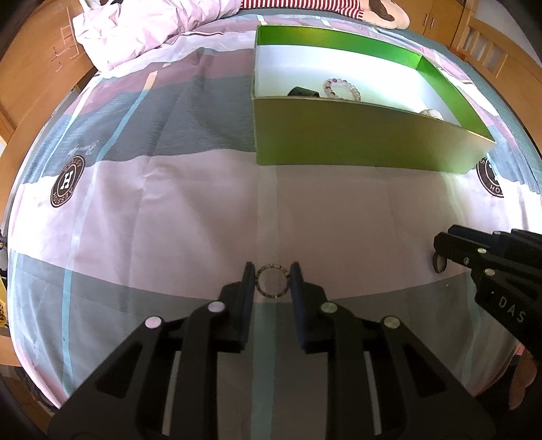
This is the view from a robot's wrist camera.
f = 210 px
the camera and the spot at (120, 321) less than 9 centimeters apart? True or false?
False
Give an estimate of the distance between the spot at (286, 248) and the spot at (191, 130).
About 0.159 meters
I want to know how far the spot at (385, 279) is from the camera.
About 0.139 meters
